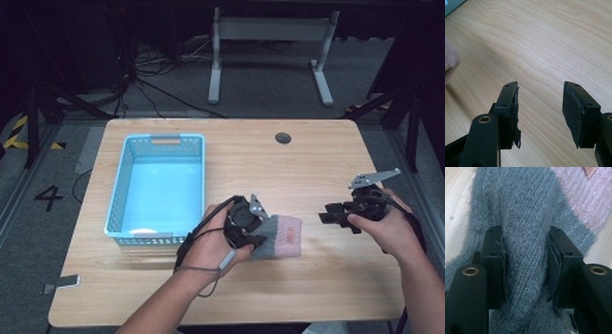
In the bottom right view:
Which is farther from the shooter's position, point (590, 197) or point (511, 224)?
point (590, 197)

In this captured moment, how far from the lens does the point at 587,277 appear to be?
7.4 cm

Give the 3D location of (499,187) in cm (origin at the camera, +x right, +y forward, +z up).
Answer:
(-1.7, 11.0, 3.7)

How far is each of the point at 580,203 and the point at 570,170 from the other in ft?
0.069

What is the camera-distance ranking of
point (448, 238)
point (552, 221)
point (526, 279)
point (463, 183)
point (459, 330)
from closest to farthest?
point (459, 330), point (526, 279), point (552, 221), point (448, 238), point (463, 183)

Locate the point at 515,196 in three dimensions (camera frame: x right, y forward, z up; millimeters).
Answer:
(-7, 98, 28)

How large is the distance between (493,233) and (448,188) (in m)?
0.156

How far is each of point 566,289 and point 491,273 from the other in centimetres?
3.4

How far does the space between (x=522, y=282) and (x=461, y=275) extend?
3.3 centimetres

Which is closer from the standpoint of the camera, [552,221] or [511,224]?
[511,224]

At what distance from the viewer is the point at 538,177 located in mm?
100

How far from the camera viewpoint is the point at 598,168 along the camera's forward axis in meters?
0.126

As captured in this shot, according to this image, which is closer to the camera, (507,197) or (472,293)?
(472,293)

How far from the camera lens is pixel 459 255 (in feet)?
0.646

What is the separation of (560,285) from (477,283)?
3.6cm

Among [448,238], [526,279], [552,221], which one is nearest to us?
[526,279]

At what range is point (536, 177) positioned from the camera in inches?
3.93

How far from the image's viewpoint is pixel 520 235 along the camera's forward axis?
96 mm

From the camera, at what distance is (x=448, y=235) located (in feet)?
0.663

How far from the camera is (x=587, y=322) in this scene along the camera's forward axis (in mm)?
72

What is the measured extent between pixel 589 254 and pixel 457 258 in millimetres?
142

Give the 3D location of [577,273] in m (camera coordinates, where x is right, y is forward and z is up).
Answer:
(0.020, 0.083, -0.009)

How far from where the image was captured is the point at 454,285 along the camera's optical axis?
0.066 meters
